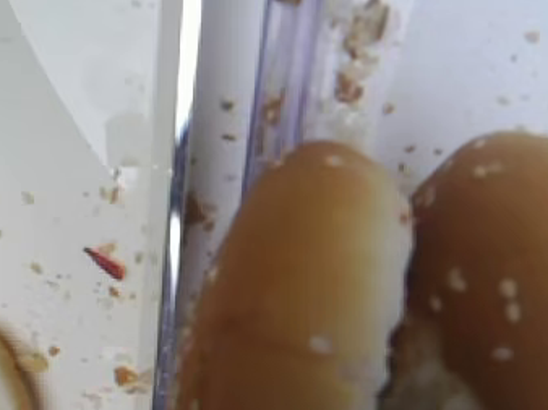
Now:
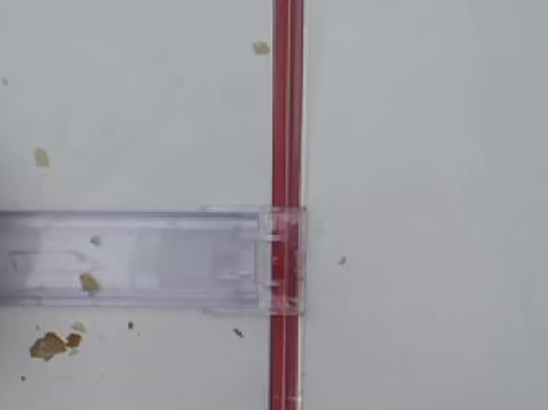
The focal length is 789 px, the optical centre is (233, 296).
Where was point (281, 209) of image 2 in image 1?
out of view
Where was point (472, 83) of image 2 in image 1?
out of view
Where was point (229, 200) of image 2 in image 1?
out of view
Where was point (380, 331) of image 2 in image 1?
out of view
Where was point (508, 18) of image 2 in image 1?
out of view
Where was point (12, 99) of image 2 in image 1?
out of view
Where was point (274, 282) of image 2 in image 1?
out of view
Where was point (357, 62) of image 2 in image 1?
out of view
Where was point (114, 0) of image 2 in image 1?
out of view
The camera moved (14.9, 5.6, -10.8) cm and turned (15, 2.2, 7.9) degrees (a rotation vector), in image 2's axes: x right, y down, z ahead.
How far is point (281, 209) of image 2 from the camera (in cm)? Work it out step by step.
Match in image 1: out of view, so can't triangulate
Depth ≈ 27.8 cm
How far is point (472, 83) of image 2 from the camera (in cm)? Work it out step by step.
Match in image 1: out of view, so can't triangulate
Depth ≈ 27.0 cm
